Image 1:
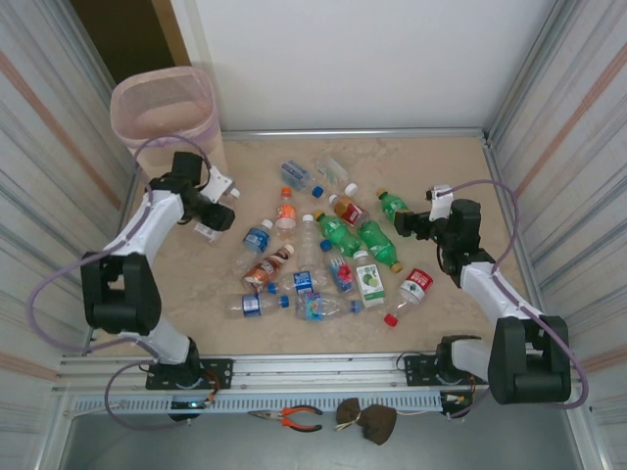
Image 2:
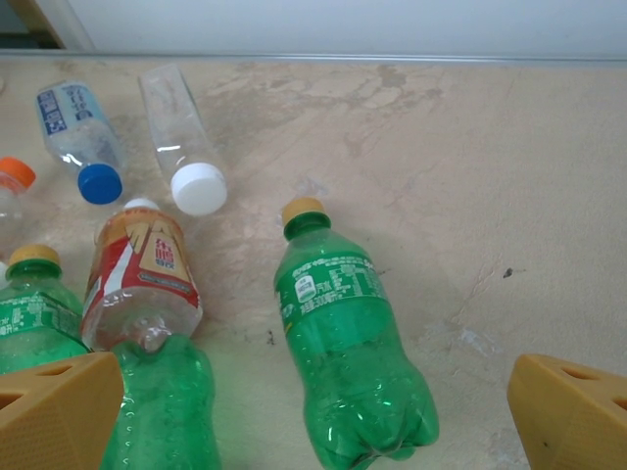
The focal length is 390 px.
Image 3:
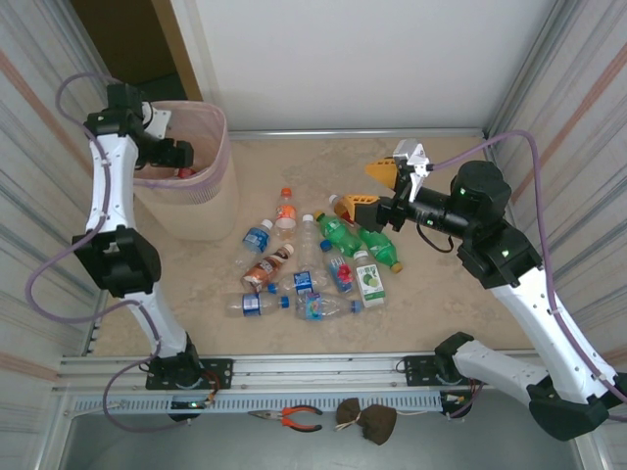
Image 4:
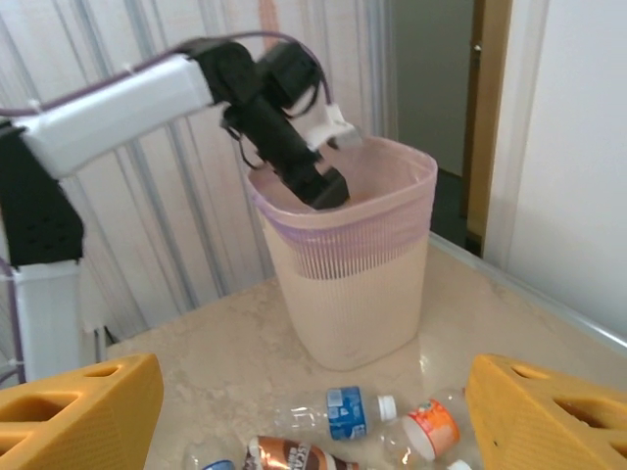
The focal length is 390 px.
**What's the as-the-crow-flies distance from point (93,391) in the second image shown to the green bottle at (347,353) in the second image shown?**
I get 122 mm.

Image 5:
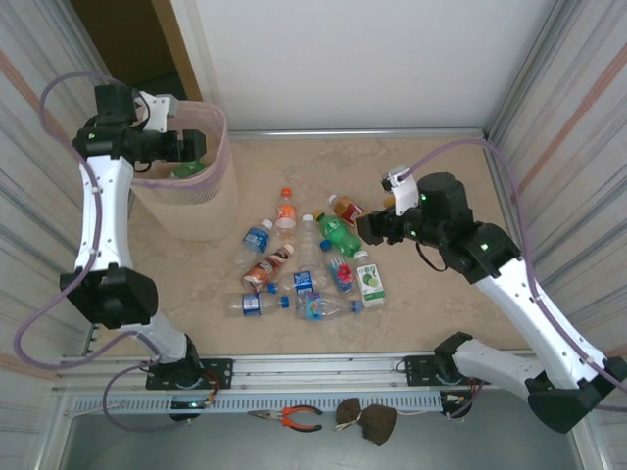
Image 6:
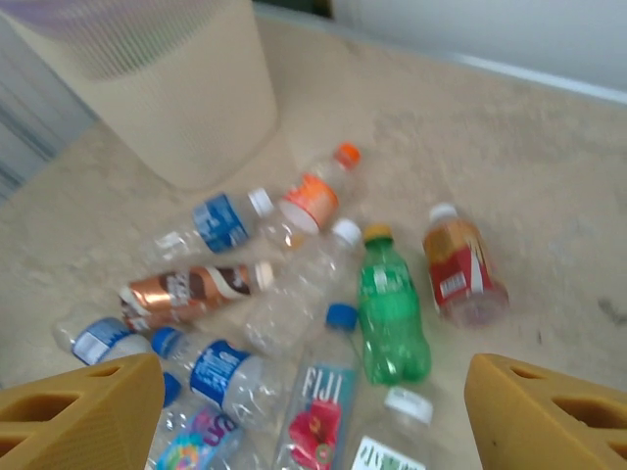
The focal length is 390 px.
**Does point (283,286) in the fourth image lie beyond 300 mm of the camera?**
yes

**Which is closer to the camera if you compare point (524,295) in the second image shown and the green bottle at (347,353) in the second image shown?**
The green bottle at (347,353) in the second image shown, by the look of it.

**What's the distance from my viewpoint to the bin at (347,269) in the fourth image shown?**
Estimated at 503 mm.

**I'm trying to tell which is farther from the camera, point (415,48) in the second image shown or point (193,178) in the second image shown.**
Point (415,48) in the second image shown is the more distant one.

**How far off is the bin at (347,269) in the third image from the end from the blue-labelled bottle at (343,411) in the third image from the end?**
Best guess: 181 mm.

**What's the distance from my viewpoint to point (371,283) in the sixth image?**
It's about 362 mm away.

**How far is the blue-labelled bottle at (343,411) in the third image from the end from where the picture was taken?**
Approximately 492 mm.

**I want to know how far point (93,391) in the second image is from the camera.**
Somewhere near 84 mm.

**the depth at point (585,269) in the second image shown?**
The depth is 249 mm.

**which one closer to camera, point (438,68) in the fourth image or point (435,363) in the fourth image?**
Pretty sure it's point (435,363) in the fourth image.

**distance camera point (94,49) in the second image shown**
About 658 mm from the camera.

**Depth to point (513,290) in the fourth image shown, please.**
Its depth is about 723 mm.

